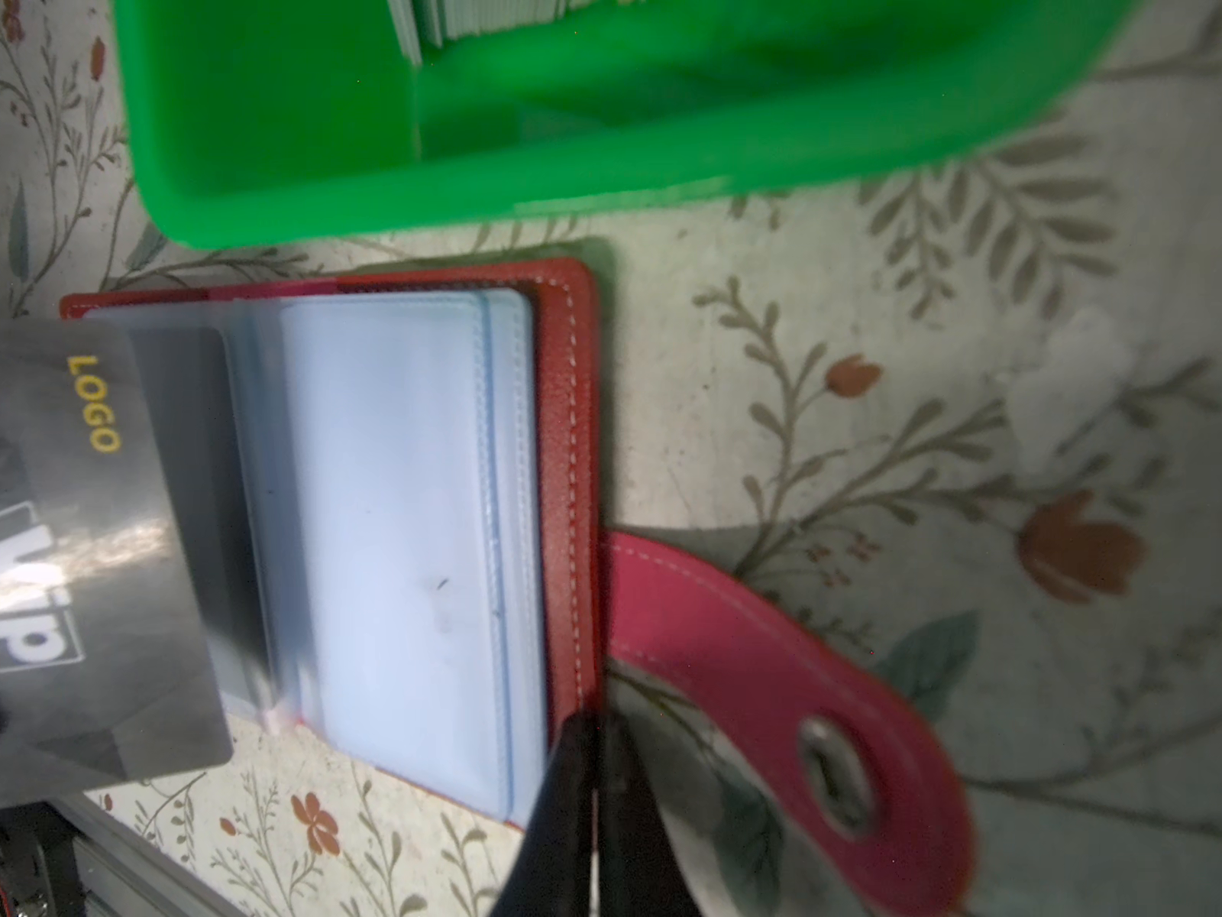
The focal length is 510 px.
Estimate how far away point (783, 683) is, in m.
0.08
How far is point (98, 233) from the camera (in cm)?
14.5
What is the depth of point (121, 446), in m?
0.09
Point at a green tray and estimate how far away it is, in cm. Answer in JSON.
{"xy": [295, 135], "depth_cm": 7.6}
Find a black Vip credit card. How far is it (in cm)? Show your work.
Pixel: (40, 581)
Opposite edges: (13, 323), (72, 791)
Size in pixels = sqrt((72 - 13)^2 + (791 - 323)^2) = 472 px
Actual size ≈ 8.9 cm
Depth = focal length * actual size / size in pixels = 510 * 8.9 / 472 = 9.6 cm
